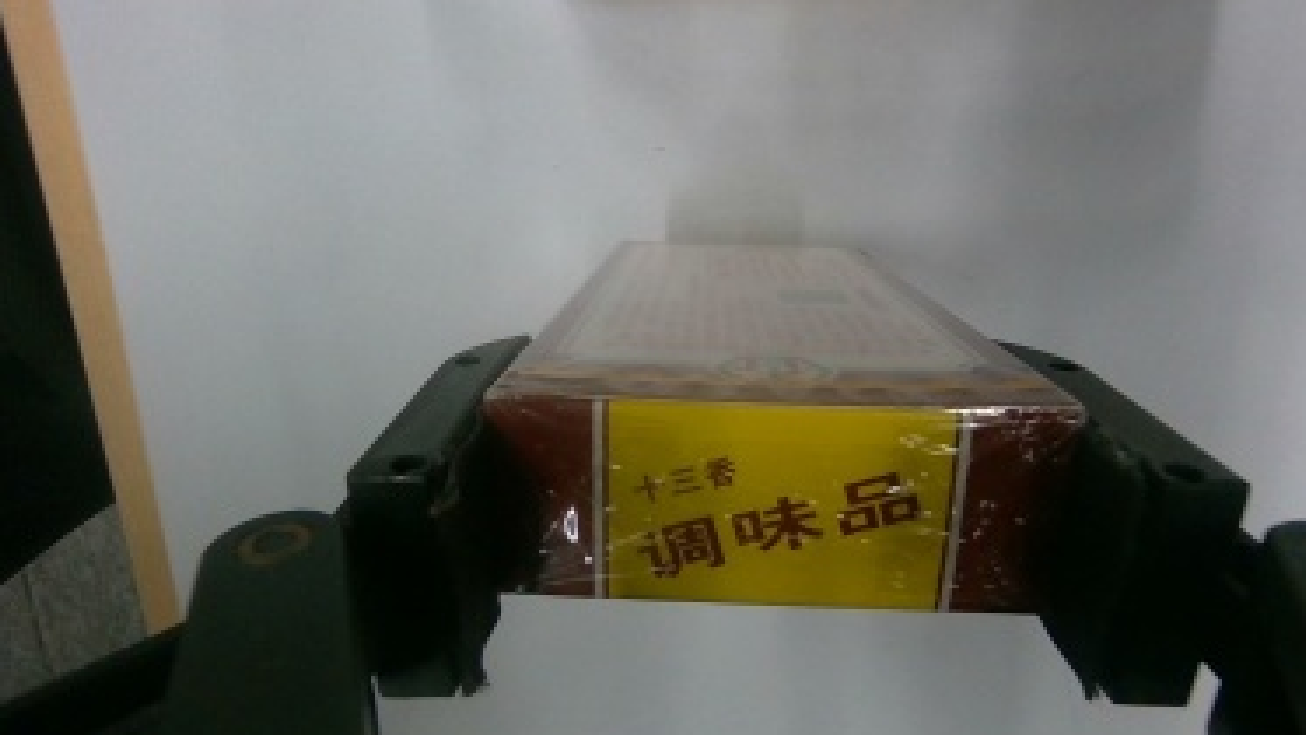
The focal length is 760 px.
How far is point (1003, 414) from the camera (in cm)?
7.5
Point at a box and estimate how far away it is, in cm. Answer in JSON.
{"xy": [786, 442], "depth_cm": 7.5}
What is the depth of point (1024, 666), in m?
0.244
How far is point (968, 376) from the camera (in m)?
0.085
